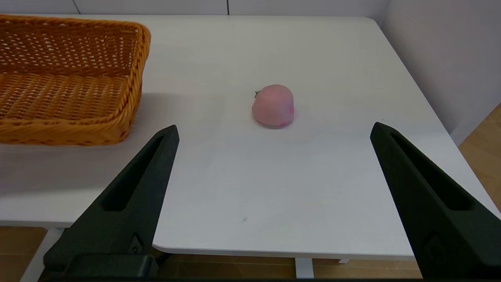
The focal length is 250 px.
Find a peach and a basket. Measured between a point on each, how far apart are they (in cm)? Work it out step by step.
Peach: at (273, 106), depth ≈ 34.3 cm
Basket: at (71, 78), depth ≈ 42.2 cm
Gap across the image ≈ 33.7 cm
Depth gap = 42.2 − 34.3 = 7.9 cm
Straight-line distance = √(gap across the image² + depth gap²) = √(33.7² + 7.9²) = 34.6 cm
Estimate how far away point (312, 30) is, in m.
0.567
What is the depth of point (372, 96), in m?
0.401
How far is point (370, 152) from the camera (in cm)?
32.6
